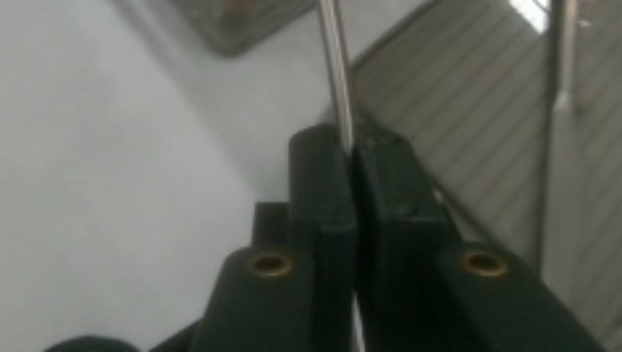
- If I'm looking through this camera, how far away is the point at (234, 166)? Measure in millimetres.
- 238 mm
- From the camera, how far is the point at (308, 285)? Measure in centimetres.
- 6.8 cm
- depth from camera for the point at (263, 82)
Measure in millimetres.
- 251 mm
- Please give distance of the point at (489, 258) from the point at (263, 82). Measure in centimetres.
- 19.0 cm
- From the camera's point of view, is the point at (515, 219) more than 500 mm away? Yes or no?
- no
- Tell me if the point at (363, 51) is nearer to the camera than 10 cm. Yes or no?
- no
